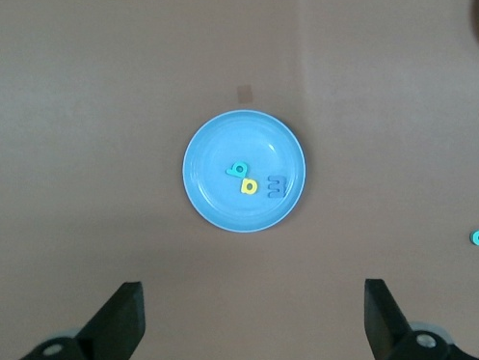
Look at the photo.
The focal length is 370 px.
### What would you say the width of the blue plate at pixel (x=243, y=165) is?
0.197 meters.

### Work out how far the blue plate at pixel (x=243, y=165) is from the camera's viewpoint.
0.619 meters.

